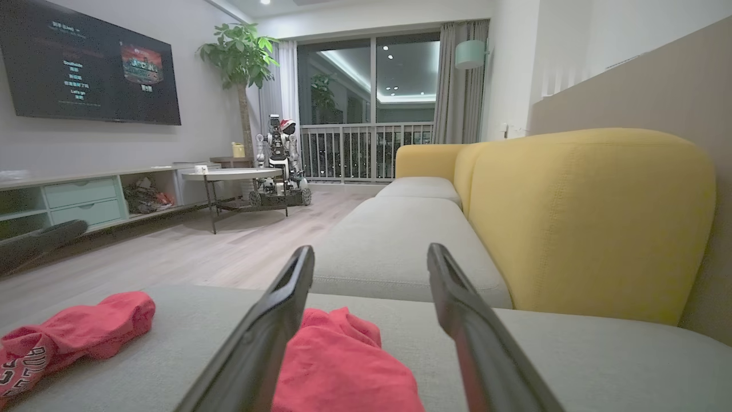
The range from the camera to the rounded mustard-yellow backrest at pixel [589, 217] is 0.52 meters.
Between the spot at [116, 317] and the spot at [115, 24], the one closer to the camera is the spot at [116, 317].
Comparing the spot at [103, 96] and the spot at [201, 74], the more distant object is the spot at [201, 74].
